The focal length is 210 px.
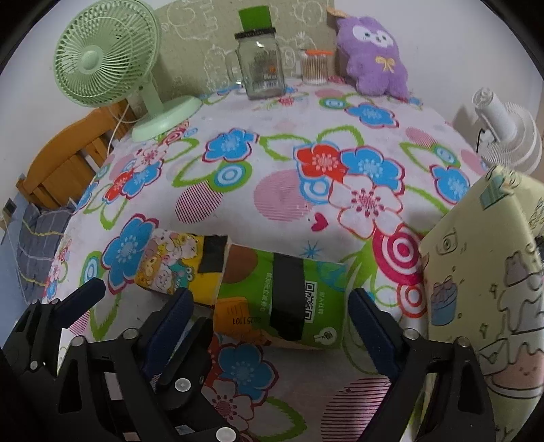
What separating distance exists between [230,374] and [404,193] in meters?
0.21

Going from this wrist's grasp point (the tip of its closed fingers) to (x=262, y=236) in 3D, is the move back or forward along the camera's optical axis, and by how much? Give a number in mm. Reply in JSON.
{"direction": "forward", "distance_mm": 37}

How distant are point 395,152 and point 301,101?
0.622ft

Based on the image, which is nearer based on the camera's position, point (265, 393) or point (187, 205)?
point (265, 393)

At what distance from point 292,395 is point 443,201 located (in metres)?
0.21

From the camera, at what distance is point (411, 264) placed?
0.432ft

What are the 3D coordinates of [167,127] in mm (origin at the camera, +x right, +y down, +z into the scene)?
(-194, -199, 323)

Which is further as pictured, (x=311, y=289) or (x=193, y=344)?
(x=311, y=289)

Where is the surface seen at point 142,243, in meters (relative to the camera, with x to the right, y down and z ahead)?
(-0.128, 0.010, 0.183)

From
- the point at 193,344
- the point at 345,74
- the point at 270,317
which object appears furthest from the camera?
the point at 345,74

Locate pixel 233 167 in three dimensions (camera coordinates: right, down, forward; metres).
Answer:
(-0.041, -0.072, 0.221)

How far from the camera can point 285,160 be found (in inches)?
8.38

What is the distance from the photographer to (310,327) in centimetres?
10.2

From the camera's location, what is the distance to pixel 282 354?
0.380 ft

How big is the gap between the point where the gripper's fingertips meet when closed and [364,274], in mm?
66

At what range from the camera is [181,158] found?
254mm

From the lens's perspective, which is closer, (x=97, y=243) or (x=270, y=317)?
(x=270, y=317)

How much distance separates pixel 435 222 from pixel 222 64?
50.8cm

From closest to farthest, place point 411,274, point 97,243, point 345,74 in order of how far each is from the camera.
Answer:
point 411,274, point 97,243, point 345,74

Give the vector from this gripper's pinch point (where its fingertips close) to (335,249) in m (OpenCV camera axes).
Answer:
(0.047, -0.025, 0.021)

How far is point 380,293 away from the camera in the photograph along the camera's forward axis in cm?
12.6

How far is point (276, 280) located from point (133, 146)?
0.41m

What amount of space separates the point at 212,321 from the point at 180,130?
0.33 metres

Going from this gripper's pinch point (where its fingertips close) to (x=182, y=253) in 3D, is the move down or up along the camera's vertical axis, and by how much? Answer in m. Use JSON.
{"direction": "up", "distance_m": 0.022}

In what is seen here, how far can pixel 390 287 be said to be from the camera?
12.7 cm

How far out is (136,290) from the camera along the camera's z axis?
0.510 feet

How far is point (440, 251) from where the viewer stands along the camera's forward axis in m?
0.10
